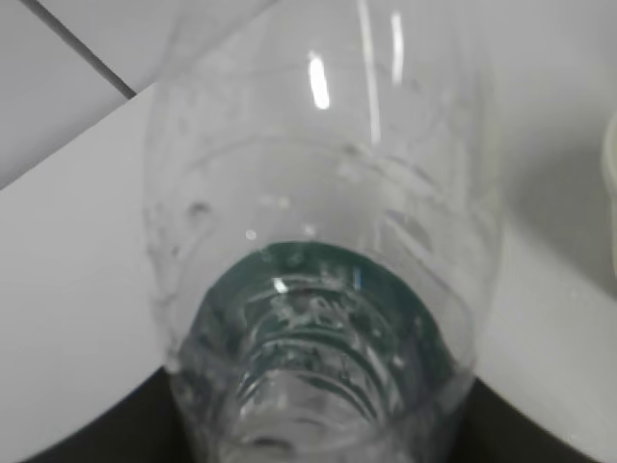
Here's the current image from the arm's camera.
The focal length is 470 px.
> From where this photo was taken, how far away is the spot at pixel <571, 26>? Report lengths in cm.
About 28.3 centimeters
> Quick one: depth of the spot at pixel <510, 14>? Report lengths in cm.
About 30.3 centimeters
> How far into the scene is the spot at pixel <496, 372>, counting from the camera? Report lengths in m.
About 0.219 meters
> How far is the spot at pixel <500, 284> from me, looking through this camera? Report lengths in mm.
About 235 millimeters
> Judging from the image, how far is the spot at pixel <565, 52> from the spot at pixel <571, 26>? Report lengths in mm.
About 20 millimeters
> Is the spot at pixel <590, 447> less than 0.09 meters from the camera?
No
